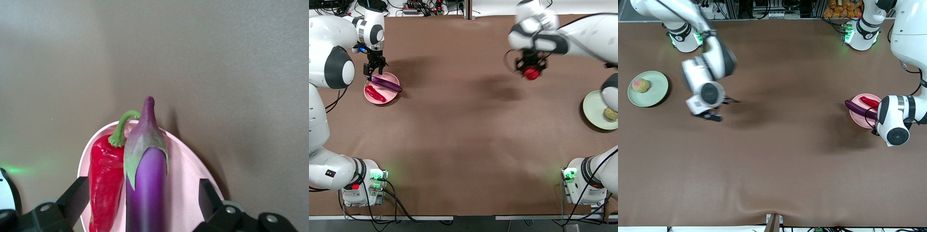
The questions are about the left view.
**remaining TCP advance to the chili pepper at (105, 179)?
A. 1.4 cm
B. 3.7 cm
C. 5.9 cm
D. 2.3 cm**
B

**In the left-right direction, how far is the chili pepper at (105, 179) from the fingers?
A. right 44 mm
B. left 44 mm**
B

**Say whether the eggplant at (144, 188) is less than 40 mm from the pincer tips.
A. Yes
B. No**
A

